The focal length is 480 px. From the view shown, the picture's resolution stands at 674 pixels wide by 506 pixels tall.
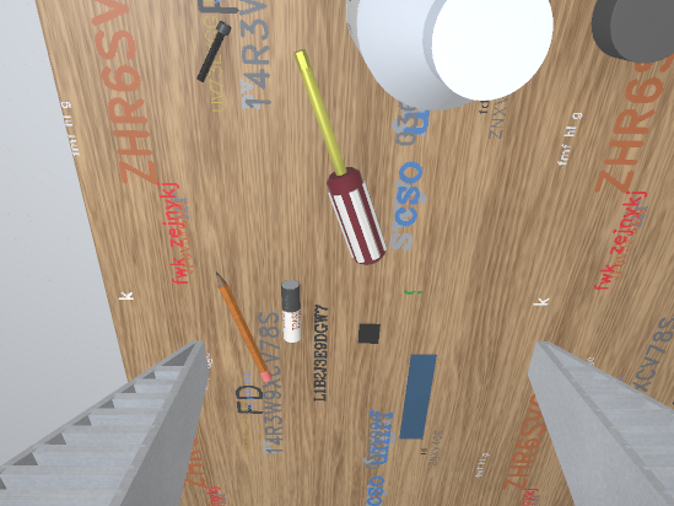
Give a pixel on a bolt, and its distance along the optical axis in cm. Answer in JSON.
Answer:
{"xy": [214, 49], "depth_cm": 27.8}

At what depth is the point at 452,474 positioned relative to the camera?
47.8cm

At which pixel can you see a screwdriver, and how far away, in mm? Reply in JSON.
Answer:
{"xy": [345, 183], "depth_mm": 301}

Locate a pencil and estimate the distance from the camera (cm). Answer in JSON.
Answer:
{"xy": [243, 328], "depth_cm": 37.5}

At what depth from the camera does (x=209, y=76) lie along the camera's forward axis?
0.952 feet

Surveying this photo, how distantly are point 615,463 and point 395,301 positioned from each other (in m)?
0.282

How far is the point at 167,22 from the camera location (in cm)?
27.5

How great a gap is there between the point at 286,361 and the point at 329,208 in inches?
5.72

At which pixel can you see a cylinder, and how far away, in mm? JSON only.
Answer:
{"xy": [650, 11], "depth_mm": 259}

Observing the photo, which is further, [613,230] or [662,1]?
[613,230]

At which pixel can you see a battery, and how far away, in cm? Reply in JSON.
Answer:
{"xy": [291, 311], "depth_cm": 36.0}

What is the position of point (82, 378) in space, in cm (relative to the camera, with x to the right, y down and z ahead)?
(-87.5, 43.3, 163.1)

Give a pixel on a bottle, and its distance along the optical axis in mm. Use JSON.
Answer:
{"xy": [462, 27], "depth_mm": 118}

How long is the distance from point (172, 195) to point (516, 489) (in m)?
0.441

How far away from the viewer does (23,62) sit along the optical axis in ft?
3.730

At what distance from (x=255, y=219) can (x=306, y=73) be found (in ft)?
0.357

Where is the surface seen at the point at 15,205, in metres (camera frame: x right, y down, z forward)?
(-0.897, -0.132, 1.316)

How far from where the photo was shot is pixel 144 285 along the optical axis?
0.362 m

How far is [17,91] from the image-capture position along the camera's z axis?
116.9cm

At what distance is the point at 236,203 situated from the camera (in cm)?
33.1

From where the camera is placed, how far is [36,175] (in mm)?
1275
